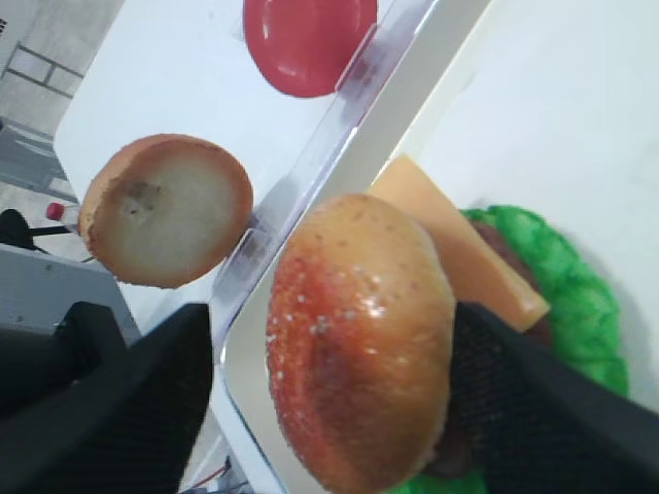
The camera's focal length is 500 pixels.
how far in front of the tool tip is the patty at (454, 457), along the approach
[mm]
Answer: 21 mm
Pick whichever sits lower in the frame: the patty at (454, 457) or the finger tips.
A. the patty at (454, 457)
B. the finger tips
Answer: A. the patty at (454, 457)
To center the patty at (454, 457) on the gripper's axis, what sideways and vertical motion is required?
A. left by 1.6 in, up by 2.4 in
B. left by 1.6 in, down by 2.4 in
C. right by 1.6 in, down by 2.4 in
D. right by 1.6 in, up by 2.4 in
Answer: C. right by 1.6 in, down by 2.4 in
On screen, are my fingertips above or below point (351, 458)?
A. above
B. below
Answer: A. above
